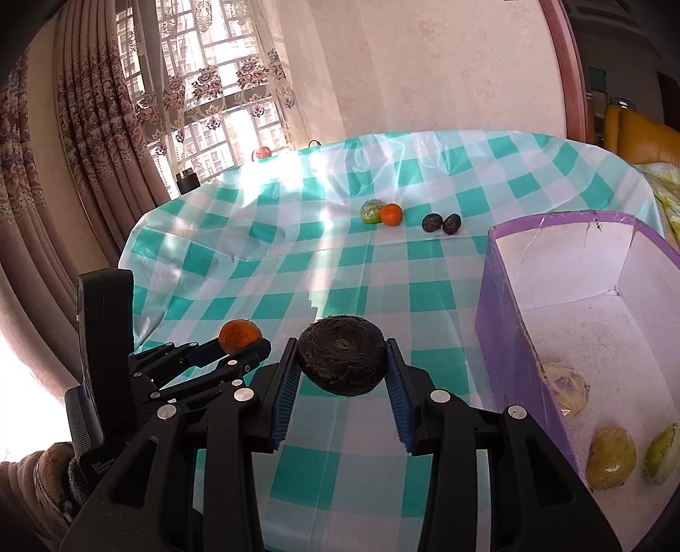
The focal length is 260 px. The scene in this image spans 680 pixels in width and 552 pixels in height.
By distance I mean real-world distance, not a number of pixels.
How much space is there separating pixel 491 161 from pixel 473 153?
0.042 m

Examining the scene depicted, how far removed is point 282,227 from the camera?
1.884 feet

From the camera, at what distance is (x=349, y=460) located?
0.605ft

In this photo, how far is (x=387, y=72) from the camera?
0.816 metres

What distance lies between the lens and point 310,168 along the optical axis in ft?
1.816

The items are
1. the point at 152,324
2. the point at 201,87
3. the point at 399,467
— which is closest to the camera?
the point at 399,467

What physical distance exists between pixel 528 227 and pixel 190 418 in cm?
28.0

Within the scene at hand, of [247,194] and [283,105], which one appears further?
[283,105]

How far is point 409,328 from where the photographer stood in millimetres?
287

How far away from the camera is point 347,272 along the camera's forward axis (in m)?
0.402

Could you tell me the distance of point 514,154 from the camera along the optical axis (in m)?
0.402

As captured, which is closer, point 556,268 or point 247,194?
point 556,268

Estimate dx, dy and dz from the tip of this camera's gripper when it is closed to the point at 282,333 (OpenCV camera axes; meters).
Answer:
(-0.078, 0.031, 0.199)

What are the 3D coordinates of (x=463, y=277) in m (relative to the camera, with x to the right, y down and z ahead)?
(0.166, -0.006, 0.330)

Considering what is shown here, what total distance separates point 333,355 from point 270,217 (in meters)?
0.531

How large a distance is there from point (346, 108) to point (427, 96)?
1.069ft

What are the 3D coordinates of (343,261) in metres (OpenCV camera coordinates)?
(0.003, -0.033, 0.429)

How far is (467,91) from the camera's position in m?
0.613

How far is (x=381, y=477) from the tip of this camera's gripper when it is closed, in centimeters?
13.0

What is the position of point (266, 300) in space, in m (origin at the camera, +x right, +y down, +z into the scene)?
(-0.117, 0.029, 0.396)

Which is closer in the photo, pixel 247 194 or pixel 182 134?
pixel 247 194

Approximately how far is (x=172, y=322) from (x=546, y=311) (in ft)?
1.922

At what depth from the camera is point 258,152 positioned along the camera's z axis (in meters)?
0.910

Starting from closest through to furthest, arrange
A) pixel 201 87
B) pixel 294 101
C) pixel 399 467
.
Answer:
pixel 399 467 → pixel 201 87 → pixel 294 101

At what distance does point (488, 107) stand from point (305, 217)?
2.224ft

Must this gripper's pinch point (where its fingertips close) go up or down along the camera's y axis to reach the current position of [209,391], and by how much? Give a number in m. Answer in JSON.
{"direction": "down", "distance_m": 0.028}

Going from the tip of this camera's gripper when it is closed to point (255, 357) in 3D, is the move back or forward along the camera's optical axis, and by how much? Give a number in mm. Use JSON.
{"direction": "forward", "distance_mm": 59}
